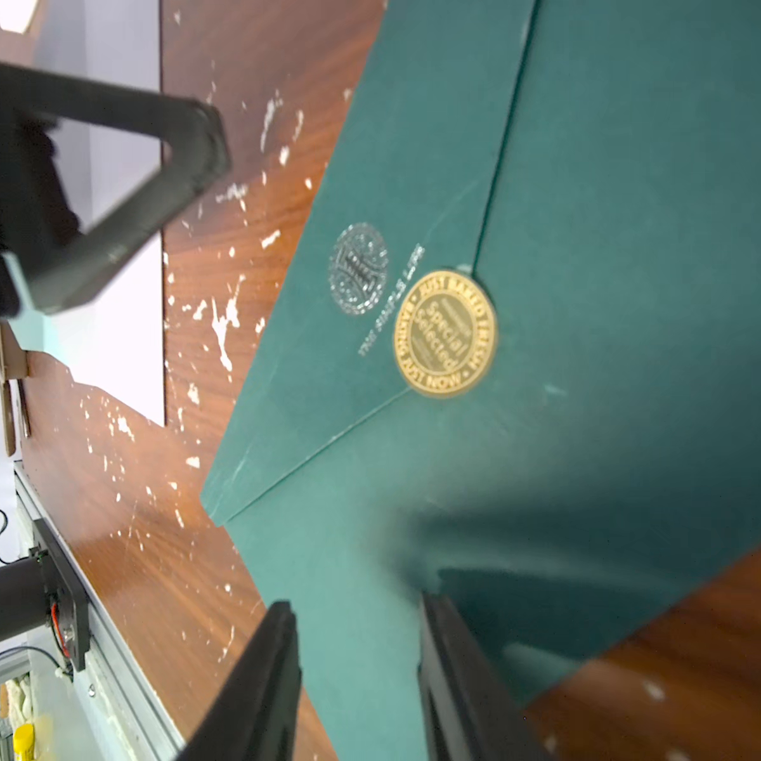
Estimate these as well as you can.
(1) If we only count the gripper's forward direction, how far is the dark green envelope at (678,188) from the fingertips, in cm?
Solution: 1.0 centimeters ahead.
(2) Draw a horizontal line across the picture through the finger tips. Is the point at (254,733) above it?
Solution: No.
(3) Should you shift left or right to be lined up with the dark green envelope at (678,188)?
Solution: Right!
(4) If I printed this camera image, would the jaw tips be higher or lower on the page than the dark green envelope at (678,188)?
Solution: The jaw tips are lower in the camera image.
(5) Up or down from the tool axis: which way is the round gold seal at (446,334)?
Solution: Move the gripper up.
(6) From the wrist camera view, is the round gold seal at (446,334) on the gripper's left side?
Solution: no
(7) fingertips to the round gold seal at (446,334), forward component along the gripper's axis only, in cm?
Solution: 3.0 centimeters more.
